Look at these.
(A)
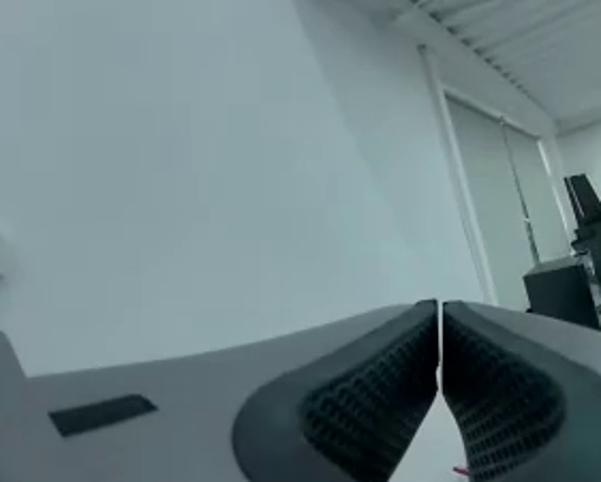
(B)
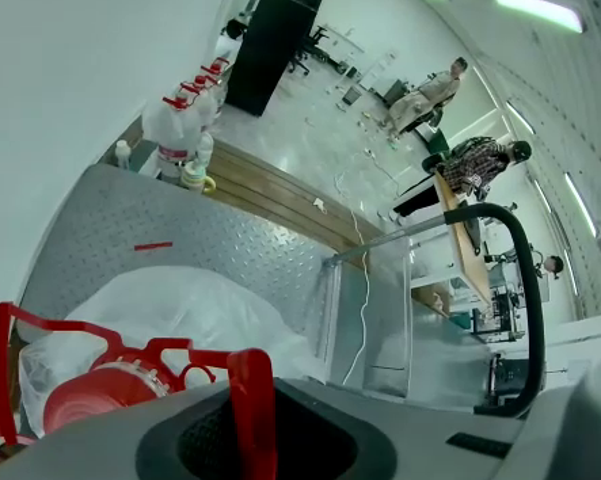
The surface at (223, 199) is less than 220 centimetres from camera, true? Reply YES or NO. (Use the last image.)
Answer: YES
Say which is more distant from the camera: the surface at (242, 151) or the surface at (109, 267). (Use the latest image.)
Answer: the surface at (242, 151)
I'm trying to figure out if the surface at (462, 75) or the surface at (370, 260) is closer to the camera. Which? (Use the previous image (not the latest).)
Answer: the surface at (370, 260)
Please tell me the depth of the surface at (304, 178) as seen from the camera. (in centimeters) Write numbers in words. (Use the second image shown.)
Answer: one hundred eighty-one centimetres
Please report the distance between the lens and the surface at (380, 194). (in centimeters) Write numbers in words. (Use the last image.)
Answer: two hundred fifty centimetres
